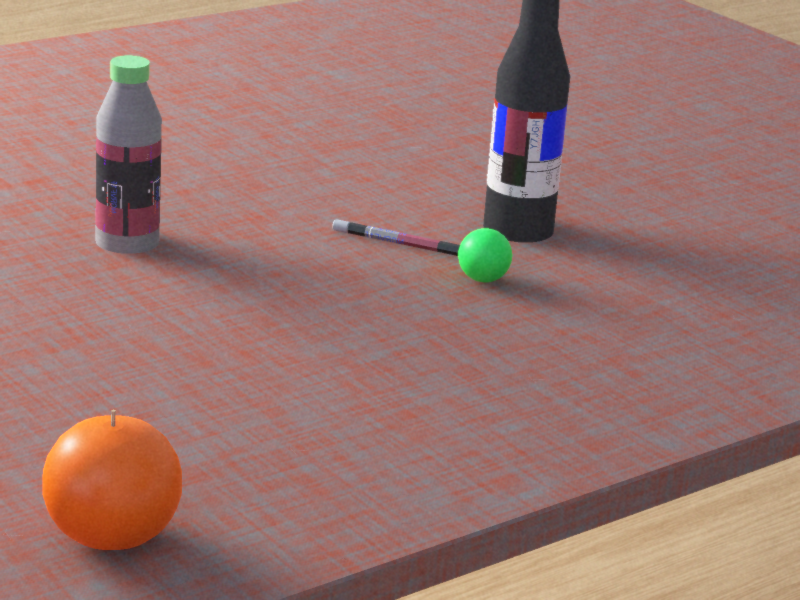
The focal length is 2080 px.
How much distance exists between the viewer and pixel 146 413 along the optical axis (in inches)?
55.98

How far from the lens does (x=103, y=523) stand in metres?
1.222

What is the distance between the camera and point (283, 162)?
186.8cm

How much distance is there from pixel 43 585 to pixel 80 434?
9.1 centimetres

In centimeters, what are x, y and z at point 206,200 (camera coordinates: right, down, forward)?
(-16.5, -8.5, 177.5)

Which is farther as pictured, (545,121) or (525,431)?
(545,121)

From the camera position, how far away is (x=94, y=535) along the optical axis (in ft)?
4.032

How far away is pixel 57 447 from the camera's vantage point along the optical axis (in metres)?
1.241

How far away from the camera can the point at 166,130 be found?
6.304 ft

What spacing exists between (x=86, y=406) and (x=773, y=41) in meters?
1.138

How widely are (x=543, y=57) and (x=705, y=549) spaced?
45.19 inches

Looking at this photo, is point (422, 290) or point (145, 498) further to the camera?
point (422, 290)

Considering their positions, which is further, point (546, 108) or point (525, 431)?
point (546, 108)

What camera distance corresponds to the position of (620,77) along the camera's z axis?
2153 millimetres

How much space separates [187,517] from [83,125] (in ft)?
2.304

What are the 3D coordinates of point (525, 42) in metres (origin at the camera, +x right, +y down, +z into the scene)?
(0.101, -0.208, 1.680)

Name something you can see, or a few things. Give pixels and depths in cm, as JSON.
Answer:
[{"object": "bottle", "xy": [128, 161], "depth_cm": 162.9}, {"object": "pencil", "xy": [396, 237], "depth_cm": 171.3}]

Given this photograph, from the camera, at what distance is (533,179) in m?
1.715
